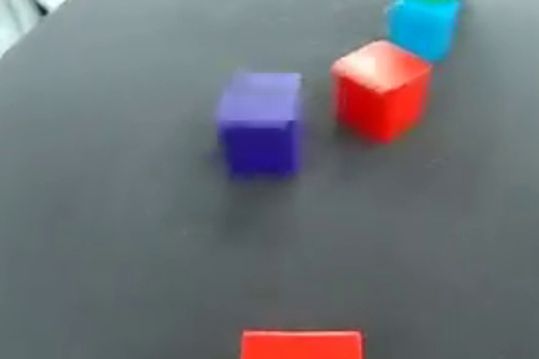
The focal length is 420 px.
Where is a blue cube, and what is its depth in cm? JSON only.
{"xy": [419, 26], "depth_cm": 20.3}
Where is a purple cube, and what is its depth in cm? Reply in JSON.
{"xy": [261, 105], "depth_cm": 15.8}
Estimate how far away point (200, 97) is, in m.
0.21
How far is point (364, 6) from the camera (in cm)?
25.7
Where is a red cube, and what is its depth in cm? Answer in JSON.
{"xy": [380, 77], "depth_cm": 16.5}
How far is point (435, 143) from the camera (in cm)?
18.3
